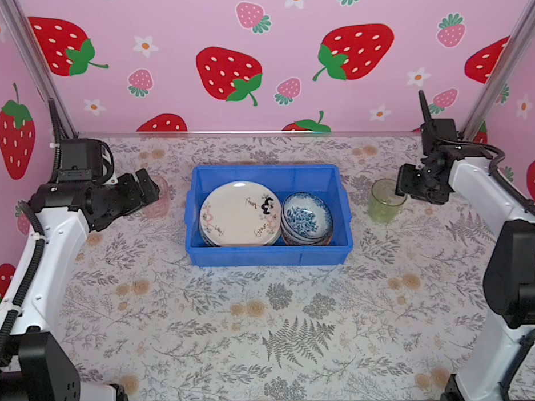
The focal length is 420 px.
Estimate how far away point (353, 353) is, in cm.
84.9
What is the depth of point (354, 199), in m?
1.096
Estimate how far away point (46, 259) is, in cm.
49.1
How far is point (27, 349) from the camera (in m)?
0.412
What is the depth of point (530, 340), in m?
0.559
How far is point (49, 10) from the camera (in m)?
0.981
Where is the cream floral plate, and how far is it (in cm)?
(234, 214), 102.2 cm
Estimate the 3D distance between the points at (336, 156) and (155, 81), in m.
0.551
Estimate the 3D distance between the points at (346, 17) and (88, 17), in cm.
60.9
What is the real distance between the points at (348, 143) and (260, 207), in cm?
37.4
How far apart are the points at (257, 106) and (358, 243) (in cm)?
47.8
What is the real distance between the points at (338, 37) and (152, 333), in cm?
82.2
